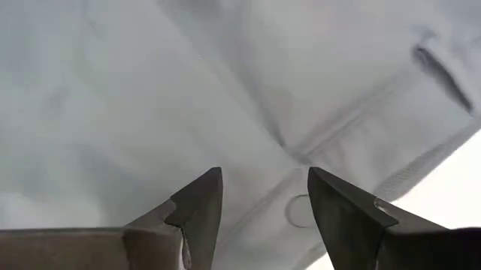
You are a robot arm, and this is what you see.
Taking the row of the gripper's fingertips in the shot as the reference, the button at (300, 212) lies below it.
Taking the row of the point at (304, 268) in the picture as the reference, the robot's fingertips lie above it.
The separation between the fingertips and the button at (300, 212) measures 2.5 inches.
